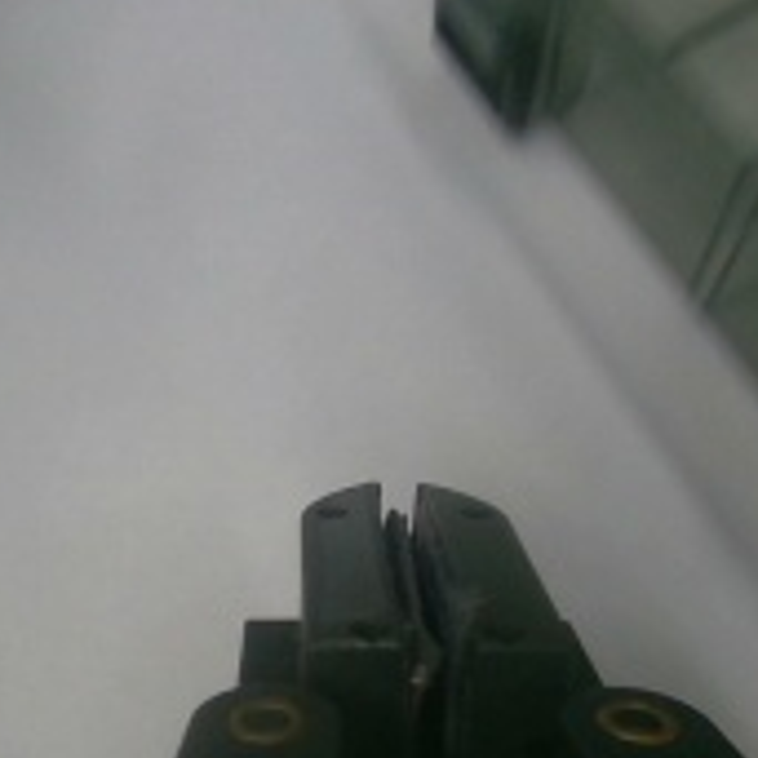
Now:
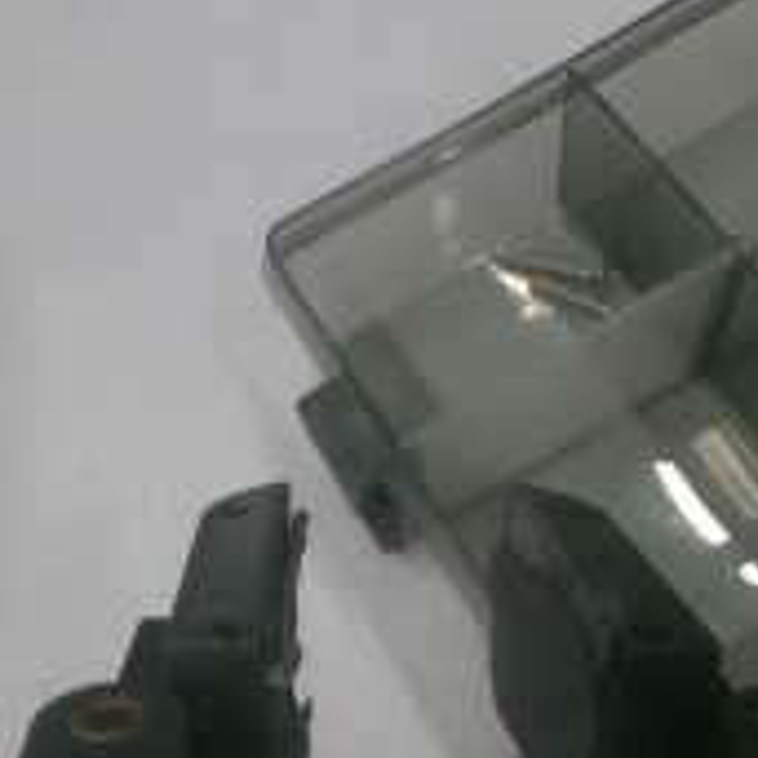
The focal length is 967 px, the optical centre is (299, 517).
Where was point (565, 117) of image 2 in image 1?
out of view
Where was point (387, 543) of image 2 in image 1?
[513, 119]
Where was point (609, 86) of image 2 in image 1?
out of view
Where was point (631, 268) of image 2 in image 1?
out of view
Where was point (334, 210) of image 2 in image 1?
out of view
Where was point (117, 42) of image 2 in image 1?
out of view
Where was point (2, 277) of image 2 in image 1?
out of view
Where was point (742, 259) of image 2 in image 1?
out of view
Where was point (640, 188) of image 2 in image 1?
out of view
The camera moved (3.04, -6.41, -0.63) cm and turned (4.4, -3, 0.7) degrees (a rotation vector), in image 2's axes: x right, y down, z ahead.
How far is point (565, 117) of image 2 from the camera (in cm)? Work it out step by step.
In image 1: out of view, so can't triangulate
Depth by eye ~ 18.0 cm
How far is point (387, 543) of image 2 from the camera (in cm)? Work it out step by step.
In image 1: (513, 119)
Lens distortion: small
Corrected for the turn = (513, 119) rotated by (-4.4, 3, -0.7) degrees = (556, 196)
Disparity in y = 196 - 543 = -347 px
Pixels from centre = 196 - 517 = -321 px
Depth = (focal length * move down - pixels from centre * move ahead) / disparity = (967 * (-6.41) - (-321) * (-0.63)) / (-347) = (-6198.47 - 202.23) / (-347) = -6400.7 / (-347) = 18.4 cm
